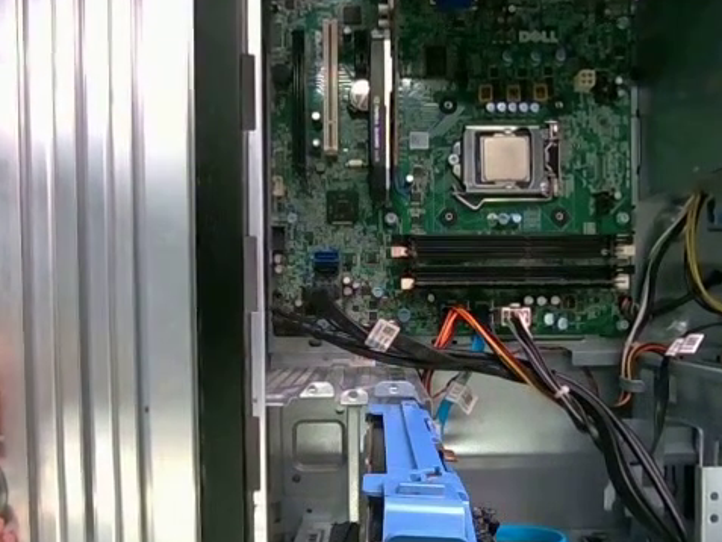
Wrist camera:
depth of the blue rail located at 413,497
about 13 cm
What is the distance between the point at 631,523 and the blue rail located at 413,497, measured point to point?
about 35 cm
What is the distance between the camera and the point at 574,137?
about 41 cm
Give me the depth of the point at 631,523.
about 40 cm
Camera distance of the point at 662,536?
about 29 cm
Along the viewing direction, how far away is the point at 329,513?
about 41 cm
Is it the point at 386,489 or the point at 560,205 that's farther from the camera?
the point at 560,205
